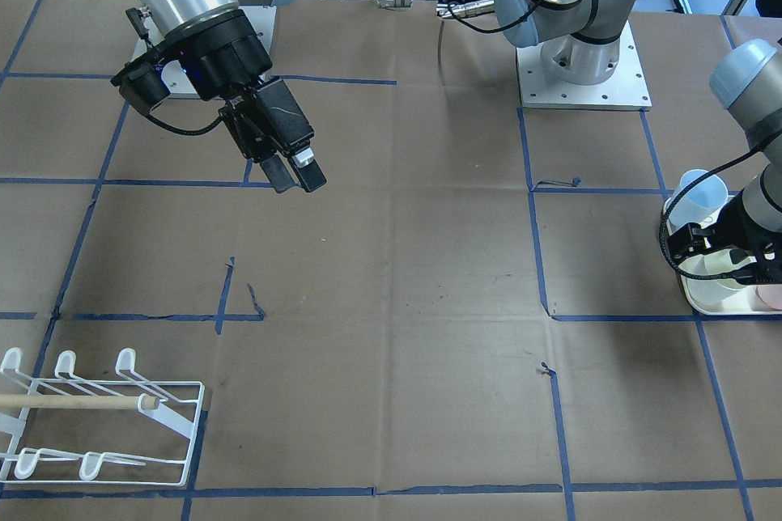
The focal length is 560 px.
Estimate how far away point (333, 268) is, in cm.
89.2
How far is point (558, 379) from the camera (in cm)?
81.9
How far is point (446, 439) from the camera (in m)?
0.77
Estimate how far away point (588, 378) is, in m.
0.82
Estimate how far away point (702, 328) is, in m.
0.87
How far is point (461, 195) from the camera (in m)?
0.97
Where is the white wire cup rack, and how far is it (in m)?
(125, 429), 0.757 m
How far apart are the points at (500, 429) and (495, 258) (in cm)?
26.6
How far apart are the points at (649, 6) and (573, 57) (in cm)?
147.5
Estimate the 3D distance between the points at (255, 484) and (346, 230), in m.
0.40
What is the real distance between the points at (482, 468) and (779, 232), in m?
0.47
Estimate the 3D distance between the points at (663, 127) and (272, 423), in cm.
86.0
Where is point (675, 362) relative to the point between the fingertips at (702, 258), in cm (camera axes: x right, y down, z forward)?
-4.1, 15.4, -0.4
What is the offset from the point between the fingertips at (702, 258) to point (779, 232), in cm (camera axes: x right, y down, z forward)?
0.7, -3.8, -17.6
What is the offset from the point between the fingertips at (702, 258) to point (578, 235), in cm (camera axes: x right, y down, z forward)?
-15.9, -3.4, 10.2
